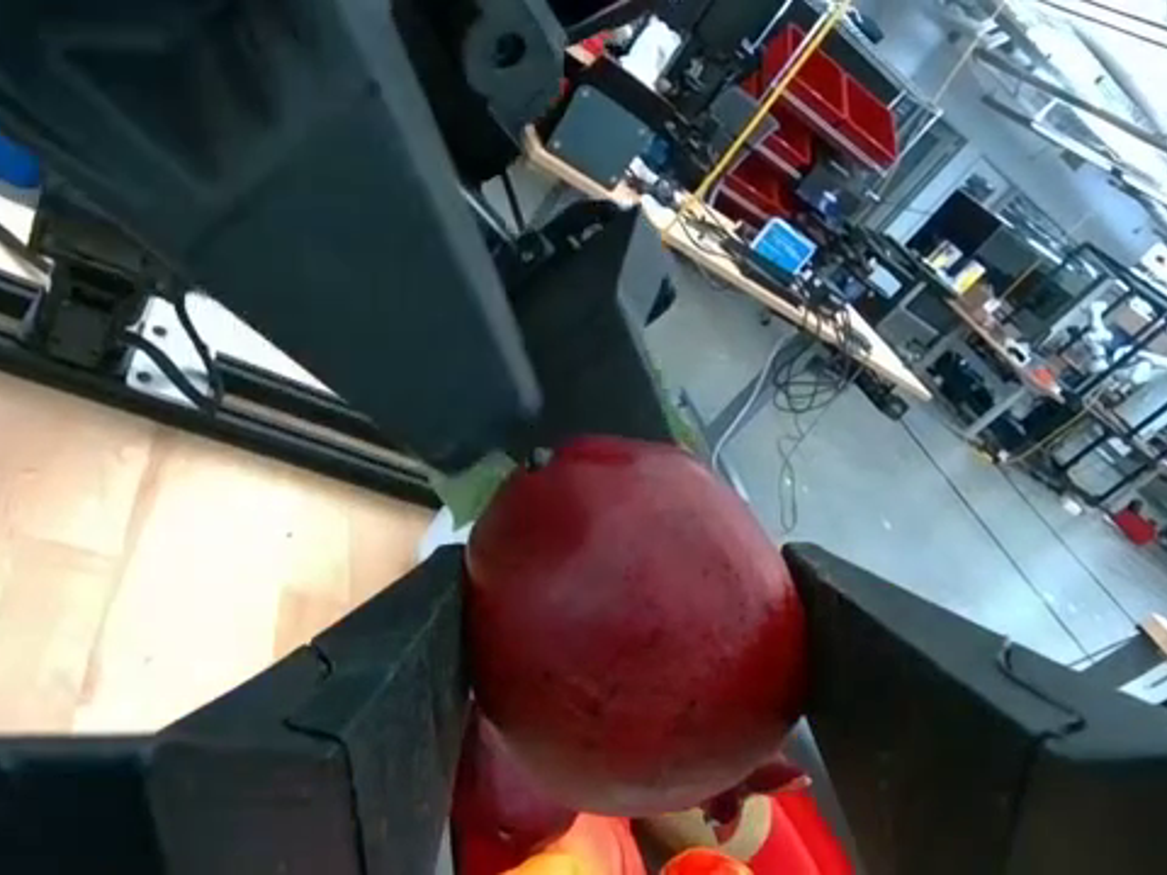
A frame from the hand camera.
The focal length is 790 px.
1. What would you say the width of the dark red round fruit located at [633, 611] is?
4 cm
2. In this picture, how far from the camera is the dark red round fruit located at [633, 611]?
8 cm
